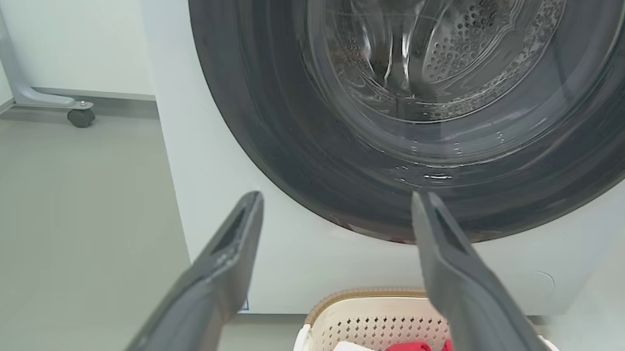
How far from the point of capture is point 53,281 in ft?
2.179

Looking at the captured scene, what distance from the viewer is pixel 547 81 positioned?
15.77 inches

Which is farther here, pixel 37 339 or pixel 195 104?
pixel 37 339

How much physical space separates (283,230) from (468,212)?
23.1 centimetres

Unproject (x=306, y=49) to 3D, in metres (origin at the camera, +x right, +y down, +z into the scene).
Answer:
(-0.005, -0.125, 0.380)

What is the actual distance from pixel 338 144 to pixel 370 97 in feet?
0.210

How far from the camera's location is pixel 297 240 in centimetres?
50.8

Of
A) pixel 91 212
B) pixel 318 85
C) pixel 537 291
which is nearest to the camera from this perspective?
pixel 318 85

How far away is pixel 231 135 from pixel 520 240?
1.321 feet

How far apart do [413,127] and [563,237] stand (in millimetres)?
278

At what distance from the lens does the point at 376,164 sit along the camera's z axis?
421 millimetres

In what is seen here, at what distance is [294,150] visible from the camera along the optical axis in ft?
1.342

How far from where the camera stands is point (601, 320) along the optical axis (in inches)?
26.40

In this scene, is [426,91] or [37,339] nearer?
[426,91]

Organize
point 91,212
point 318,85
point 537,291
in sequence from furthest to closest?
point 91,212, point 537,291, point 318,85

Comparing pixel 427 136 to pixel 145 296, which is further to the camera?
pixel 145 296

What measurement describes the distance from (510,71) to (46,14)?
1089 mm

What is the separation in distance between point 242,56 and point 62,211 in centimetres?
66.7

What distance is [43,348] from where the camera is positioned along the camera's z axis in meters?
0.562

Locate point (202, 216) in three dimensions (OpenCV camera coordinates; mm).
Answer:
(-139, 53, 491)

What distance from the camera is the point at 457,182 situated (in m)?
0.425

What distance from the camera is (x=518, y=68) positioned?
40.5 centimetres

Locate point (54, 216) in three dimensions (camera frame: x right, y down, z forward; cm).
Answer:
(-53.0, 8.6, 79.7)
